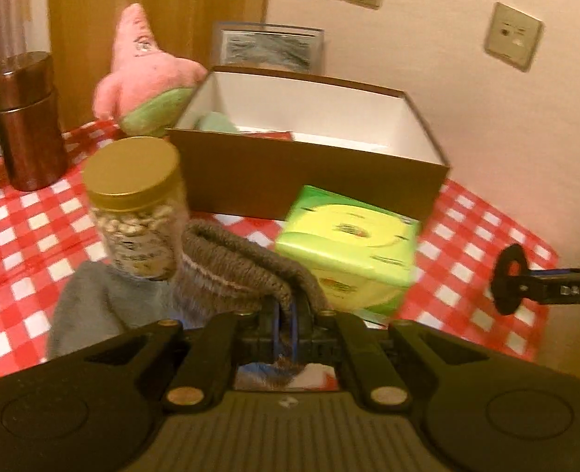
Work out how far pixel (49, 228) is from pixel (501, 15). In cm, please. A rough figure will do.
73 cm
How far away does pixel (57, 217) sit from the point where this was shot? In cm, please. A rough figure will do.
40 cm
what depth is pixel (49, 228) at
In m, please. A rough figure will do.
0.38 m
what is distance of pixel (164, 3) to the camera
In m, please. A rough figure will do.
0.53 m
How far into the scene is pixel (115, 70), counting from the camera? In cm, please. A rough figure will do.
50 cm
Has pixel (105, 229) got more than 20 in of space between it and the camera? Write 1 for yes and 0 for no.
0
